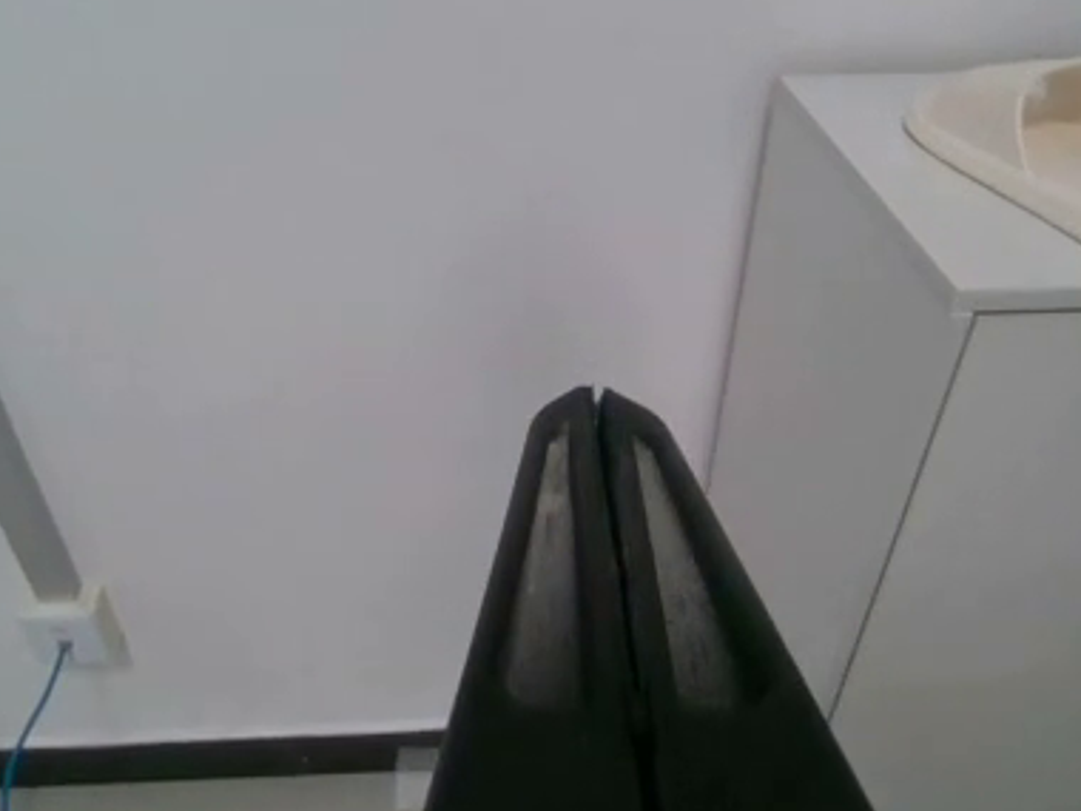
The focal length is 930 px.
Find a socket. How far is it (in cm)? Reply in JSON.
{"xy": [78, 621], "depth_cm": 67.5}
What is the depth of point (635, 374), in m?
0.60
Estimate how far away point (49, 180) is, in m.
0.50
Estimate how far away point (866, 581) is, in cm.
40.7
